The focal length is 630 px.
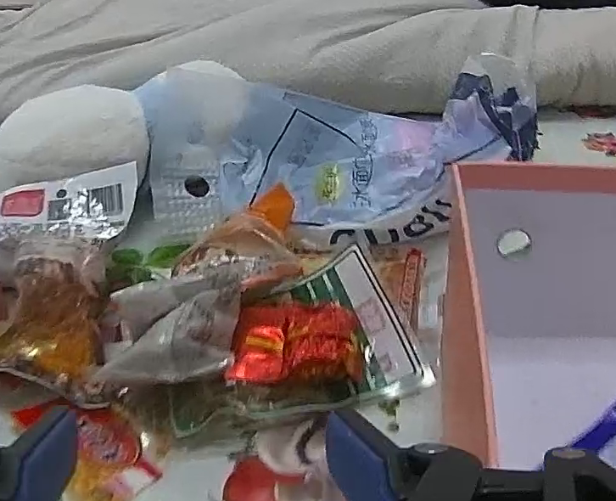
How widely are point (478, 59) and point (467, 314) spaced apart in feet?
1.042

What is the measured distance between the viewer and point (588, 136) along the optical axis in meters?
0.583

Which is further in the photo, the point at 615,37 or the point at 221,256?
the point at 615,37

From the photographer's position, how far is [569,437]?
0.306 meters

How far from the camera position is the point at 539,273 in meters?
0.344

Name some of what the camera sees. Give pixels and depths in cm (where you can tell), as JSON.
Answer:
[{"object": "clear plastic bag", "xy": [328, 160]}, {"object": "grey duvet", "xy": [320, 25], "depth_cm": 62.2}, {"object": "orange-red packet", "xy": [112, 458], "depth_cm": 31.3}]

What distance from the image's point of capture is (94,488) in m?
0.294

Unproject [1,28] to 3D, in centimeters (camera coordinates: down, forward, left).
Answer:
(-36.6, 88.6, 48.0)

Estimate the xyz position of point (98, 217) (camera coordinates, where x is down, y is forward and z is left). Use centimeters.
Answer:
(-2.3, 41.9, 14.4)

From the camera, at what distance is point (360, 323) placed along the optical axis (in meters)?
0.373

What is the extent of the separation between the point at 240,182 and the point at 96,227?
12.1 cm

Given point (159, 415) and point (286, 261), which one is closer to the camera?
point (159, 415)

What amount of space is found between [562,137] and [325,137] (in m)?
0.255

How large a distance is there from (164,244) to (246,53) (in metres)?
0.234

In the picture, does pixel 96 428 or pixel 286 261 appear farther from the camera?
pixel 286 261

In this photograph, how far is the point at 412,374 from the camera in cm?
34.9

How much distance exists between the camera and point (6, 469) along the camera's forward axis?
87mm

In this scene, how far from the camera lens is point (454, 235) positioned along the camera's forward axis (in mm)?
299
